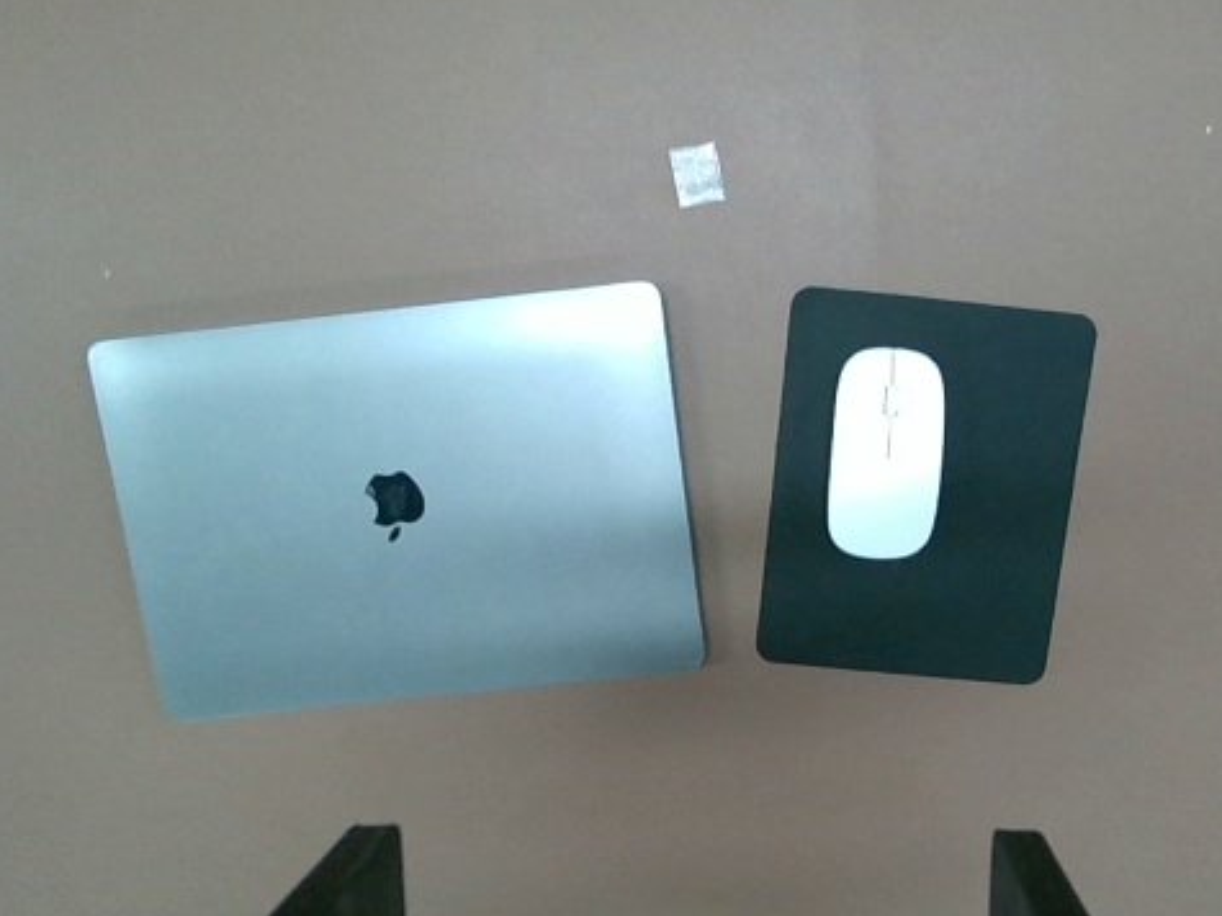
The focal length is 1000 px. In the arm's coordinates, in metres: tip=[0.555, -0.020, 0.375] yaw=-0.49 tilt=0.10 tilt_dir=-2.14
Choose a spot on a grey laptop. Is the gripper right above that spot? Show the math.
Grey laptop: pixel (407, 503)
Spot straight below the gripper: (747, 459)
Error right in the image ≈ -0.180 m
Error up in the image ≈ -0.017 m
Image right, in the arm's axes = (cos(yaw), sin(yaw)) = (cos(-0.49), sin(-0.49)) = (0.882, -0.471)
Image up, in the arm's axes = (-sin(yaw), cos(yaw)) = (0.471, 0.882)
Move = error right × image right + error up × image up = -0.180 × (0.882, -0.471) + (-0.017) × (0.471, 0.882) = (-0.167, 0.070) m
Goal = tip + move = (0.555, -0.020) + (-0.167, 0.070) = (0.388, 0.050) m
Distance to move = √((-0.167)² + 0.070²) = 0.181 m
Lined up (within 0.02 m)? 0.181 ≥ 0.02, so no
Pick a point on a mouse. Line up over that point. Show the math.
Mouse: pixel (888, 400)
Spot straight below the gripper: (747, 459)
Error right in the image ≈ 0.075 m
Error up in the image ≈ 0.031 m
Image right, in the arm's axes = (cos(yaw), sin(yaw)) = (cos(-0.49), sin(-0.49)) = (0.882, -0.471)
Image up, in the arm's axes = (-sin(yaw), cos(yaw)) = (0.471, 0.882)
Move = error right × image right + error up × image up = 0.075 × (0.882, -0.471) + 0.031 × (0.471, 0.882) = (0.081, -0.008) m
Goal = tip + move = (0.555, -0.020) + (0.081, -0.008) = (0.636, -0.028) m
Distance to move = √(0.081² + (-0.008)²) = 0.081 m
Lined up to begin with (within 0.02 m)? 0.081 ≥ 0.02, so no
